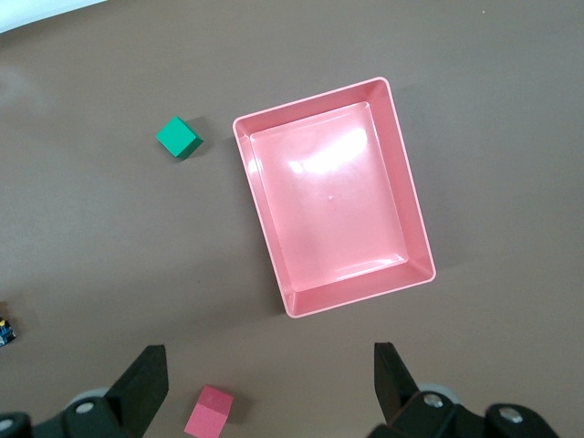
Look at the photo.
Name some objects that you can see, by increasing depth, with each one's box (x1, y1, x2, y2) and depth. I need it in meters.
- green cube: [156, 117, 203, 160], 0.580 m
- pink block: [184, 386, 234, 438], 0.606 m
- pink plastic tray: [234, 78, 435, 318], 0.628 m

